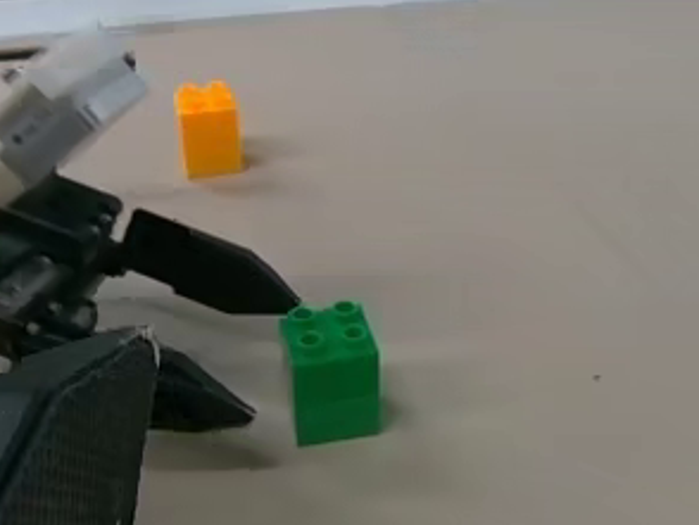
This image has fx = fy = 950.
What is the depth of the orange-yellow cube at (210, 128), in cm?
50.7
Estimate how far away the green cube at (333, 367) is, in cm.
33.4
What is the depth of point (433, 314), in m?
0.400
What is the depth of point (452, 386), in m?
0.358
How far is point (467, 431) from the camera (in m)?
0.337
